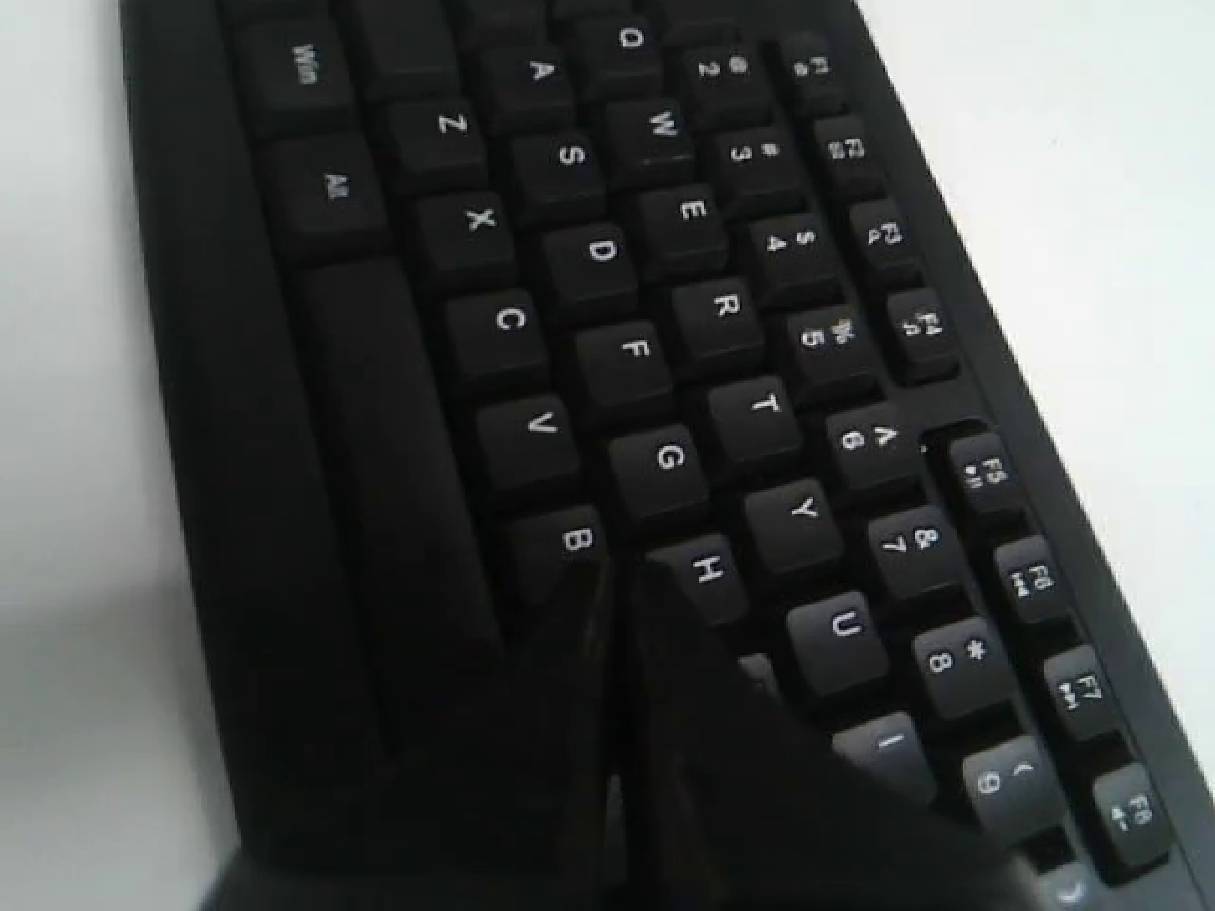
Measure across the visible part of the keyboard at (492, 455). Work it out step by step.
True size: about 15.0 cm
Endpoints: (173, 455), (1056, 455)
Size in the image = 1056 - 173 = 883 px
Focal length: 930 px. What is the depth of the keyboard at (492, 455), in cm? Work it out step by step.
Distance = focal length * true size / size in the image = 930 * 15.0 / 883 = 15.8 cm
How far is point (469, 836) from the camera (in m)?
0.057
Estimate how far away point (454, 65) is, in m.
0.167
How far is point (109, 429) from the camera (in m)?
0.150
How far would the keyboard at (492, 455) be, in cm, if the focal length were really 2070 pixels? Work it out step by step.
Distance = focal length * true size / size in the image = 2070 * 15.0 / 883 = 35.2 cm
